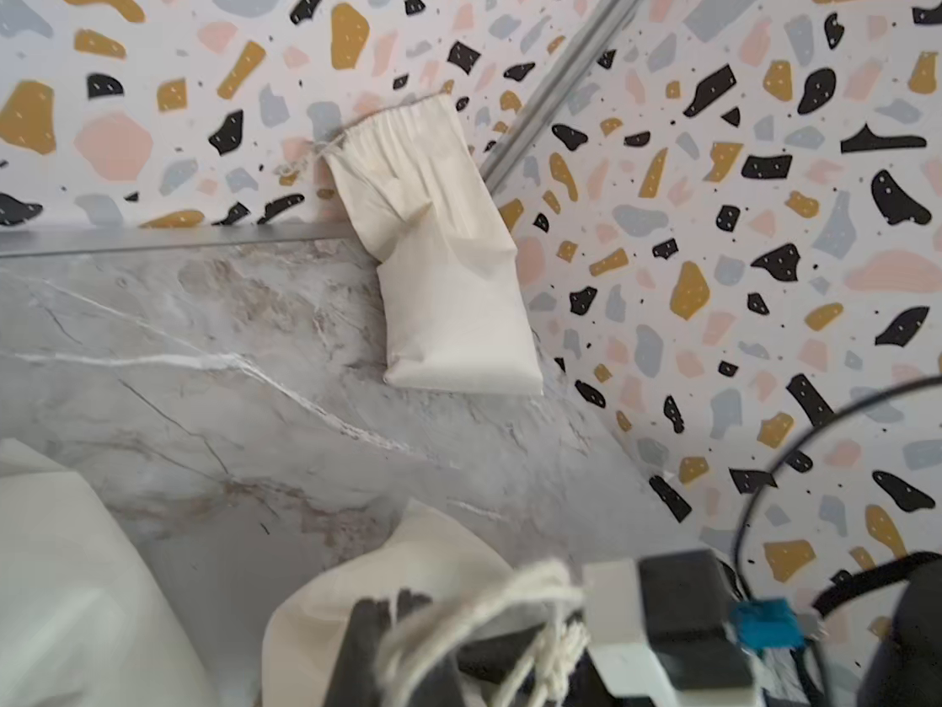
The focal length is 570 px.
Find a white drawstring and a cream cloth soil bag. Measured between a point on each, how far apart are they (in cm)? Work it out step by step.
White drawstring: at (436, 627), depth: about 8.1 cm
Cream cloth soil bag: at (420, 206), depth: about 58.4 cm
Gap across the image: about 14.0 cm
Depth gap = 58.4 - 8.1 = 50.3 cm
Straight-line distance = sqrt(gap across the image^2 + depth gap^2) = sqrt(14.0^2 + 50.3^2) = 52.2 cm
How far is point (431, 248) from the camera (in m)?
0.54
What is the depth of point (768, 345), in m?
0.63
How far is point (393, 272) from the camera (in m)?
0.55
